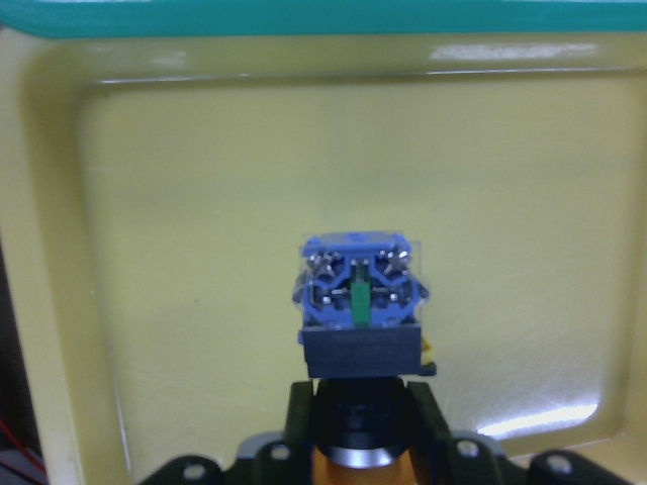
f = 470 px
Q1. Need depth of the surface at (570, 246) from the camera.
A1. Looks like 25.0 centimeters.

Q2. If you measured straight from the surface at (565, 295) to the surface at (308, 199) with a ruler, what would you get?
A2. Around 15.2 centimeters.

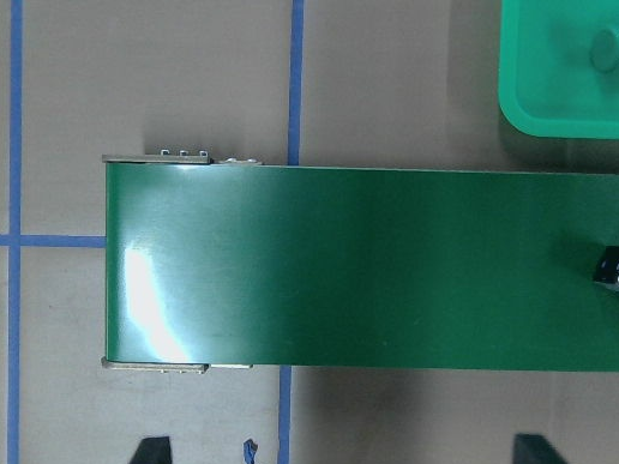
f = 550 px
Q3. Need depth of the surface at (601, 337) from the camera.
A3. Looks like 41.9 centimeters.

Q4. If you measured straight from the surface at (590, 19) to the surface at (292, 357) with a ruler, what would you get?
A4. Around 38.1 centimeters.

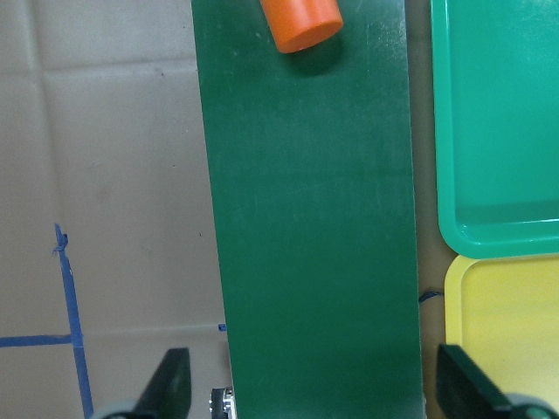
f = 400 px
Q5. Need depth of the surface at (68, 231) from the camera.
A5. Looks like 37.7 centimeters.

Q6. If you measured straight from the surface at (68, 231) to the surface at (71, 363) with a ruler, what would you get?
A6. Around 13.2 centimeters.

